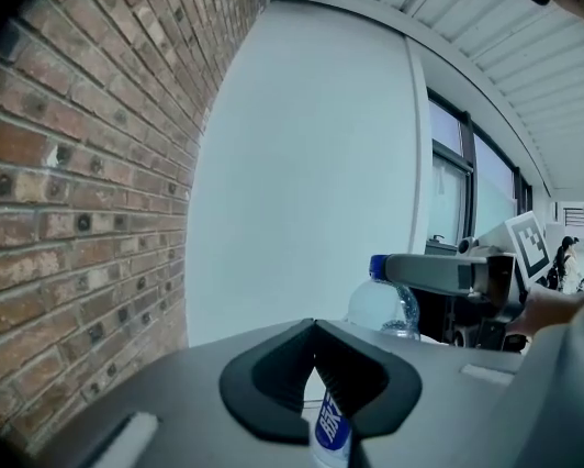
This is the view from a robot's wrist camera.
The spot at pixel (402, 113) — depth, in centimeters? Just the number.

67.5

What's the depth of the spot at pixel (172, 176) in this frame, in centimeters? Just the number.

50.2

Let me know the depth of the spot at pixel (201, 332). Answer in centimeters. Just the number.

67.3

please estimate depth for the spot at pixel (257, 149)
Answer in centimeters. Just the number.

64.8

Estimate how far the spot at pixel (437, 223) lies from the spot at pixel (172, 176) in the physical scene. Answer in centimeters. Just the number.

169.4

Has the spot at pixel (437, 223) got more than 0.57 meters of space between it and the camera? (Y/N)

Y.

